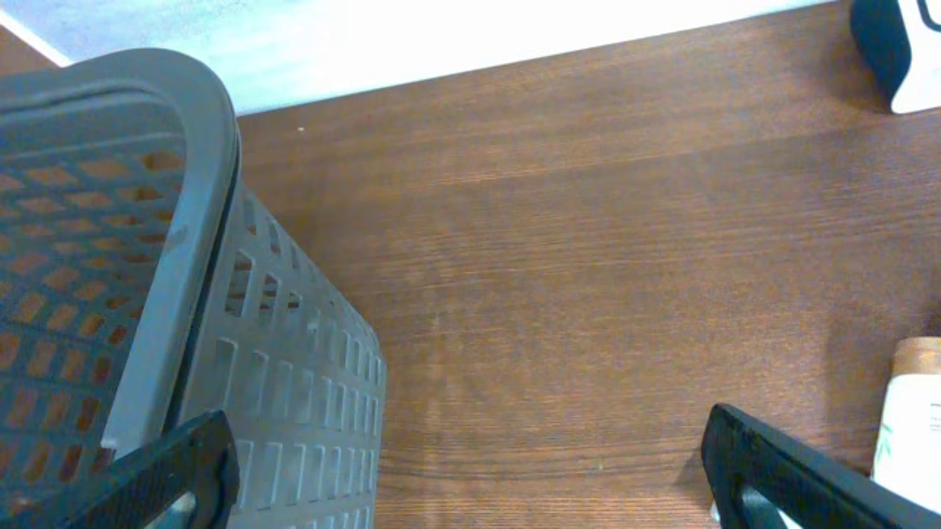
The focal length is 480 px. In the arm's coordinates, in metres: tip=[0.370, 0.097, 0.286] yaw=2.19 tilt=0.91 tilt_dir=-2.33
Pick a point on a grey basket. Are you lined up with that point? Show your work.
Grey basket: pixel (174, 315)
Where the gripper would land, going straight down: (563, 470)
Gap right in the image ≈ -0.092 m
Gap up in the image ≈ 0.035 m
Image right, in the arm's axes = (cos(yaw), sin(yaw)) = (cos(2.19), sin(2.19)) = (-0.580, 0.814)
Image up, in the arm's axes = (-sin(yaw), cos(yaw)) = (-0.814, -0.580)
Move = gap right · image right + gap up · image up = -0.092 · (-0.580, 0.814) + 0.035 · (-0.814, -0.580) = (0.025, -0.095) m
Goal = tip + move = (0.370, 0.097) + (0.025, -0.095) = (0.395, 0.002) m
Length of the move = √(0.025² + (-0.095)²) = 0.098 m
Lined up (within 0.02 m)? 0.098 ≥ 0.02, so no
